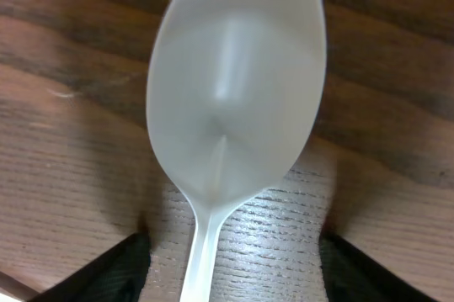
Taken left-right from the claw, the spoon at (239,59) is located 0.3 centimetres right.
Aligning the fingers with the spoon at (239,59), as seen in the wrist camera, takes a vertical move of 6.4 centimetres up.
